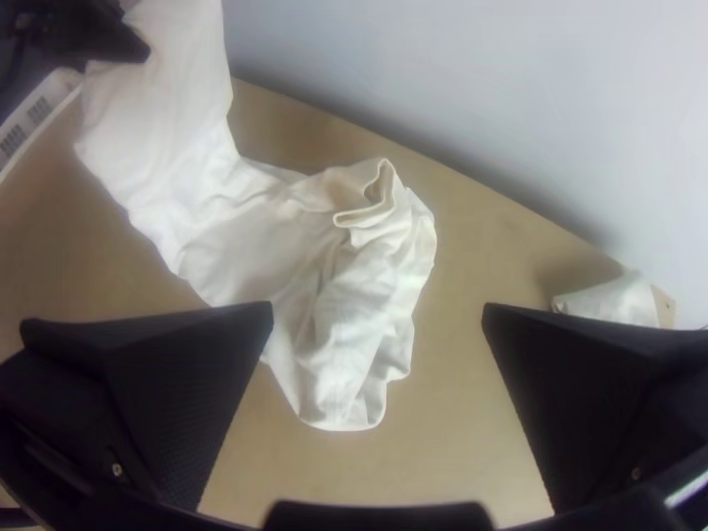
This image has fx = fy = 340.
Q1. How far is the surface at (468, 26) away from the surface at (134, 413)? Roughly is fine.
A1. 48 cm

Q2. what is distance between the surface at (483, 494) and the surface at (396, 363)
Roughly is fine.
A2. 17 cm

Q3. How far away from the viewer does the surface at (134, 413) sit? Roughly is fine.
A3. 5 cm

